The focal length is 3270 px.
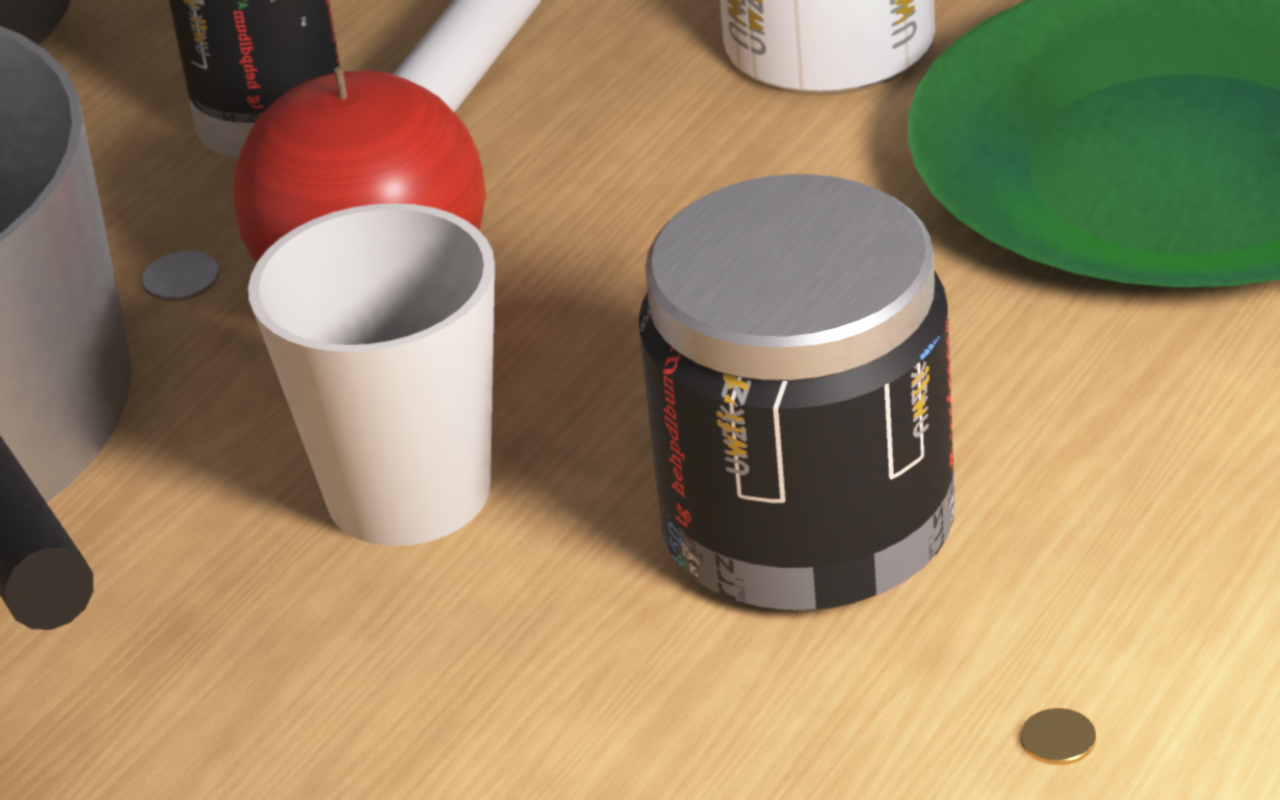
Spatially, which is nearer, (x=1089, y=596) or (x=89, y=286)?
(x=1089, y=596)

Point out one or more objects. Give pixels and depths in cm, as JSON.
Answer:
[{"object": "jar", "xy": [798, 391], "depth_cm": 86.8}, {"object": "coin", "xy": [180, 276], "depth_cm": 107.0}]

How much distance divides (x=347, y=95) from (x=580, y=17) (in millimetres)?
182

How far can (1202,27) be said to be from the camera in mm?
1115

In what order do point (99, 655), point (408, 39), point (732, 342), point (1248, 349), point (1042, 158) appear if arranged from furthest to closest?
1. point (408, 39)
2. point (1042, 158)
3. point (1248, 349)
4. point (99, 655)
5. point (732, 342)

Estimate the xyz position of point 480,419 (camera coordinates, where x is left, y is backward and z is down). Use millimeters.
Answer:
(46, -944, 6)

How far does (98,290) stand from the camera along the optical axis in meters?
0.991

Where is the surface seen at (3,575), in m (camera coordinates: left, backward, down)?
(0.151, -0.778, 0.042)

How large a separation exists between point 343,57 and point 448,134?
16.5 cm

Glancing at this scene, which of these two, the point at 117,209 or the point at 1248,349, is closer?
the point at 1248,349

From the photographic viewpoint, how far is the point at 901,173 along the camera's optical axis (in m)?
1.084

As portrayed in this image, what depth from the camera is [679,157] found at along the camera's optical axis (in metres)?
1.102

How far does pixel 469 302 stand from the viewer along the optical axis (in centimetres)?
91.3

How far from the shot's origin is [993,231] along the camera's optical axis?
1.020 meters

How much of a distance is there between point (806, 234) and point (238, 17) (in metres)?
0.276

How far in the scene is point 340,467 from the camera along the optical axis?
3.081ft

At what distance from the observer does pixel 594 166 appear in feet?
3.618

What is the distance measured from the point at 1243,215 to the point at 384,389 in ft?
0.982
